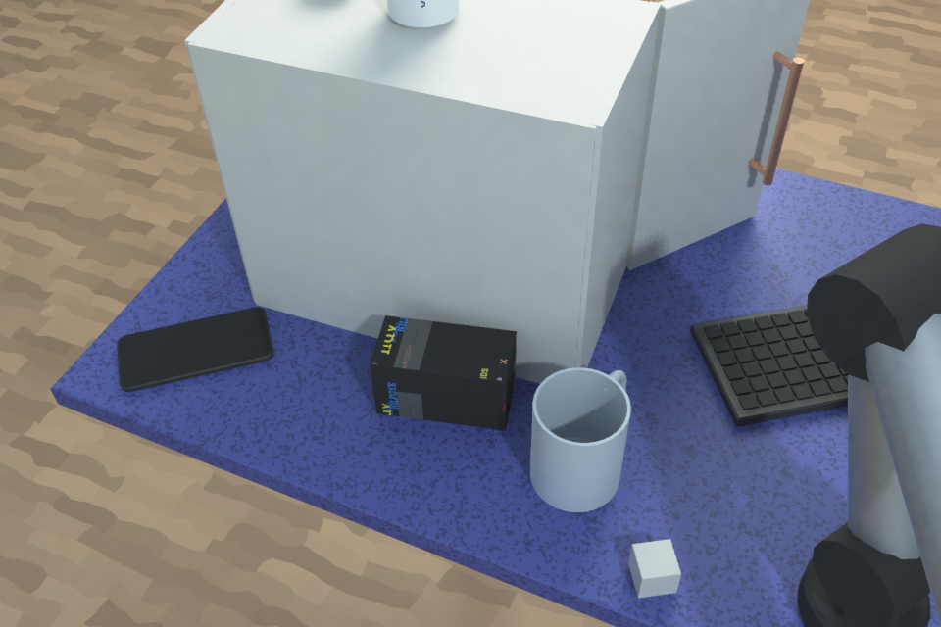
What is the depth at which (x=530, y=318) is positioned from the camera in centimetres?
96.5

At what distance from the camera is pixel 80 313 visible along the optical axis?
2250 millimetres

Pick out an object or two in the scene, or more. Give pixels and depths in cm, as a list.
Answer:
- block (654,568): 85.1 cm
- mug (579,419): 96.0 cm

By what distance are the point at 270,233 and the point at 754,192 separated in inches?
21.91

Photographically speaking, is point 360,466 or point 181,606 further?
point 181,606

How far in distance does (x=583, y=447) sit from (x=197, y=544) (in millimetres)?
1206

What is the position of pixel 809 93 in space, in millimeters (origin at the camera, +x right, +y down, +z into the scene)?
(936, -608, 2756)

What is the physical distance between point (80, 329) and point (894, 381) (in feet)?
6.423

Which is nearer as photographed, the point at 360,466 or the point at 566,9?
the point at 566,9

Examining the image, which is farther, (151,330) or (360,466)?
(151,330)

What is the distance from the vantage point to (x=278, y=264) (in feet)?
3.441

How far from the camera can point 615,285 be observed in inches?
43.04

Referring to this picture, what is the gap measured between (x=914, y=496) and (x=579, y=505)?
0.371 m

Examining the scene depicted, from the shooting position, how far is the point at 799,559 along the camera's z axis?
0.891 m

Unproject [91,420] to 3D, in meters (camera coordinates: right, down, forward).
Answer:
(-0.777, 0.220, 2.046)

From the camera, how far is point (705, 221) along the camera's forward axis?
1.149 meters

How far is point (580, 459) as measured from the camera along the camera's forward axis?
86.5 cm

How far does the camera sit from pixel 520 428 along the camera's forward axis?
995 mm
